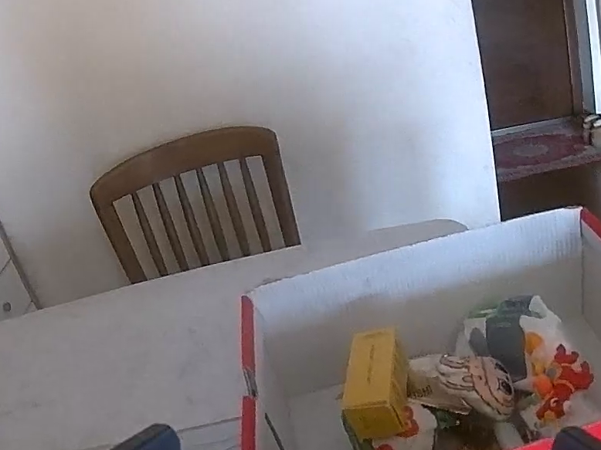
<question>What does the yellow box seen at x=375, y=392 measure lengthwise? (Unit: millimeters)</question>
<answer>74 mm</answer>
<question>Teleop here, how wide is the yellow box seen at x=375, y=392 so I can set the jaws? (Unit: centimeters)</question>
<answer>3.8 cm</answer>
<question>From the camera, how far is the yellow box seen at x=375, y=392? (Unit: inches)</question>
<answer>13.4 in</answer>
